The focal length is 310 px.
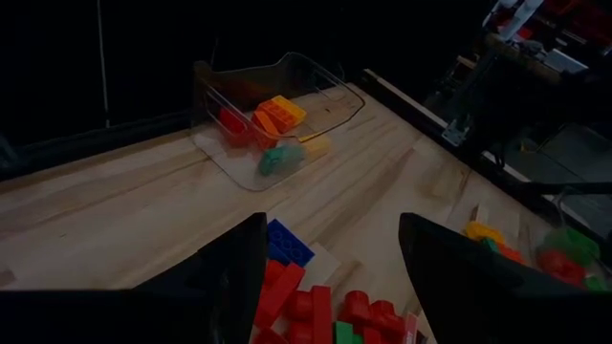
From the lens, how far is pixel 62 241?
286mm

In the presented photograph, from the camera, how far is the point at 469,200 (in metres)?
0.664

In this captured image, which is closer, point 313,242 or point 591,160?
point 313,242

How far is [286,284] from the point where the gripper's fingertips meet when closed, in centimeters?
22.8

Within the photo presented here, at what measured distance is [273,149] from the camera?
441mm

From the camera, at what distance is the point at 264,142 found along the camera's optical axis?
458mm

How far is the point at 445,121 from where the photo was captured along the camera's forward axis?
939 mm

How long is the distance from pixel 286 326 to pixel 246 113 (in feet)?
1.199

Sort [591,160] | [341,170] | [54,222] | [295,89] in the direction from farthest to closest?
[591,160] → [295,89] → [341,170] → [54,222]

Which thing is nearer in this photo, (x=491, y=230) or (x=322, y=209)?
(x=322, y=209)

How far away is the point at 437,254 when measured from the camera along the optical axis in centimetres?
8.1

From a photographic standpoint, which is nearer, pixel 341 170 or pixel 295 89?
pixel 341 170

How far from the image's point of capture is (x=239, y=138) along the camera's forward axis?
1.519 feet

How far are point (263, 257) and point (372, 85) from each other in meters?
0.882

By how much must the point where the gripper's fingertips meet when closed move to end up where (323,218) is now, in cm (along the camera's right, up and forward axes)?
(1.2, -4.2, 33.6)

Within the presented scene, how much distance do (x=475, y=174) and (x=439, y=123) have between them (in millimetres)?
193

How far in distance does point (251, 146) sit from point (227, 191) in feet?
0.315

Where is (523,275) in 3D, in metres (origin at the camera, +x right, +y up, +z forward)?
(0.044, -0.020, 0.062)

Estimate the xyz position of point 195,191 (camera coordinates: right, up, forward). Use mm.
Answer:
(-141, -20, 389)

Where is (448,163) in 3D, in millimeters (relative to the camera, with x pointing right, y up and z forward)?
(344, 29, 758)

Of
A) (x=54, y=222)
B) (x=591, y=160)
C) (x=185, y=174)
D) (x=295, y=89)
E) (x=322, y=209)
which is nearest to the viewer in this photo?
(x=54, y=222)

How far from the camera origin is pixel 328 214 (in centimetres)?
45.6

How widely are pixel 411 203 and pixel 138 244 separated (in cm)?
44.3

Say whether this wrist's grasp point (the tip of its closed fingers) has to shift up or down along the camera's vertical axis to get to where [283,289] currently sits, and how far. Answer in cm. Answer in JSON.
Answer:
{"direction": "down", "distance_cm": 9.5}

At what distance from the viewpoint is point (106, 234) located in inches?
12.08

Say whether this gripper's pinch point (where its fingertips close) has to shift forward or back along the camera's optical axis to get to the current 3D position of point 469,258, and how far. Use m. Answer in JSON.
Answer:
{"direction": "back", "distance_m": 0.039}

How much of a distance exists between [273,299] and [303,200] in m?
0.178
